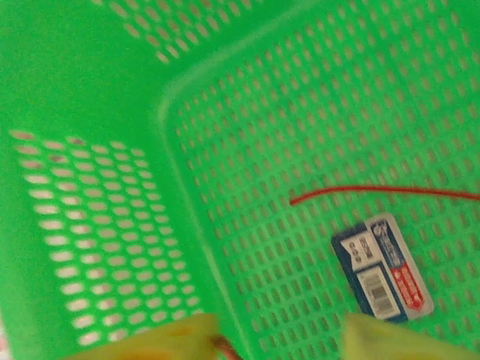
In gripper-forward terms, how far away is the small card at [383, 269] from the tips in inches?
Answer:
The forward distance from the fingertips along the tool axis to the small card at [383, 269] is 2.9 inches.
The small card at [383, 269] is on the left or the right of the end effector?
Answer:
From the hand's current position, the small card at [383, 269] is to the right.
